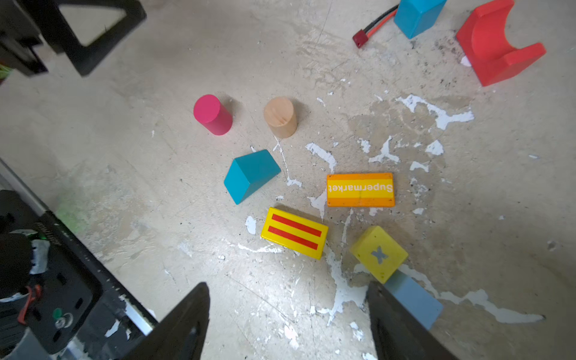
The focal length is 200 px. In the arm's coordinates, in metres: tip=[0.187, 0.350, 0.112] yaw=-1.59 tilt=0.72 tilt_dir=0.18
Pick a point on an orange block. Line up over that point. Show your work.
Orange block: pixel (361, 190)
Spot straight below the gripper: (303, 261)
Error right in the image ≈ 0.055 m
Error up in the image ≈ 0.060 m
Image right, in the arm's axes = (cos(yaw), sin(yaw)) = (cos(-1.59), sin(-1.59)) = (-0.019, -1.000)
Image up, in the arm's axes = (-sin(yaw), cos(yaw)) = (1.000, -0.019)
Move = error right × image right + error up × image up = 0.055 × (-0.019, -1.000) + 0.060 × (1.000, -0.019) = (0.059, -0.056) m
New position = tip + move = (0.187, 0.350) + (0.059, -0.056) = (0.246, 0.294) m
Distance to move = √(0.059² + (-0.056)²) = 0.081 m
Lined up already (within 0.02 m)? 0.081 ≥ 0.02, so no
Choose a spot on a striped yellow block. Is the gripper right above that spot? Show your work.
Striped yellow block: pixel (294, 232)
Spot straight below the gripper: (303, 261)
Error right in the image ≈ -0.006 m
Error up in the image ≈ 0.025 m
Image right, in the arm's axes = (cos(yaw), sin(yaw)) = (cos(-1.59), sin(-1.59)) = (-0.019, -1.000)
Image up, in the arm's axes = (-sin(yaw), cos(yaw)) = (1.000, -0.019)
Move = error right × image right + error up × image up = -0.006 × (-0.019, -1.000) + 0.025 × (1.000, -0.019) = (0.025, 0.006) m
New position = tip + move = (0.187, 0.350) + (0.025, 0.006) = (0.212, 0.356) m
Distance to move = √(0.025² + 0.006²) = 0.026 m
Lined up (within 0.02 m)? 0.026 ≥ 0.02, so no
